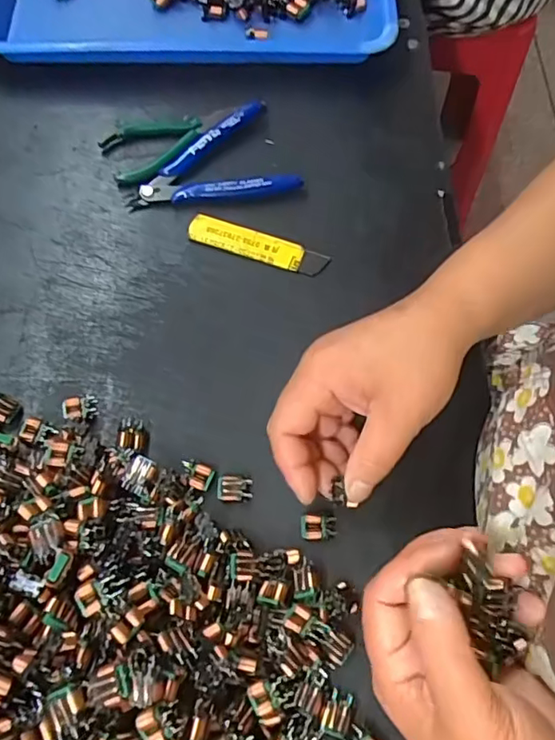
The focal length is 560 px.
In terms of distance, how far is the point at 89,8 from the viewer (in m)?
0.466

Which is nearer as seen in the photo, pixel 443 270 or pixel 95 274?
pixel 443 270

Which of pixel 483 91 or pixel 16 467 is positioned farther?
pixel 483 91

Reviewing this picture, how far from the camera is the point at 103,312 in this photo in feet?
1.211

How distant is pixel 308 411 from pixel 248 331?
4.14 inches

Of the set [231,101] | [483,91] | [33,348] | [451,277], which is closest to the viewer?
[451,277]

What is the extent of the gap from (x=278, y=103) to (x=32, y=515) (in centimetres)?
34.0

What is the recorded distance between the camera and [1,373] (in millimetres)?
352

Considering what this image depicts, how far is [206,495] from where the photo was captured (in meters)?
0.322

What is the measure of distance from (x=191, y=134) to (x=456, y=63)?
1.961 feet

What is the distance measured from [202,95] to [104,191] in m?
0.117

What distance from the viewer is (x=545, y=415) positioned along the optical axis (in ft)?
0.815

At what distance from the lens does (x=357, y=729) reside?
279 millimetres

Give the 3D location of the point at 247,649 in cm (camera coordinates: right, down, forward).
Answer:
(-1.5, 14.0, 28.0)

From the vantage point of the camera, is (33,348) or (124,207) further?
(124,207)

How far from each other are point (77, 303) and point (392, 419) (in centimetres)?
22.3

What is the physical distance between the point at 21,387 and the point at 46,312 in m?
0.054

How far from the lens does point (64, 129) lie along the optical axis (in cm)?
42.4

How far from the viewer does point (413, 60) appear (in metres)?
0.458

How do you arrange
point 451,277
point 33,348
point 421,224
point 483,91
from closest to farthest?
point 451,277
point 33,348
point 421,224
point 483,91

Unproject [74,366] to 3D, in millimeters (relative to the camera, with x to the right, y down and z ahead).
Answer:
(-129, -2, 355)

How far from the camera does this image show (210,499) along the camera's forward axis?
12.67 inches

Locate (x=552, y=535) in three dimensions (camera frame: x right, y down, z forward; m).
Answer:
(0.119, 0.071, 0.243)
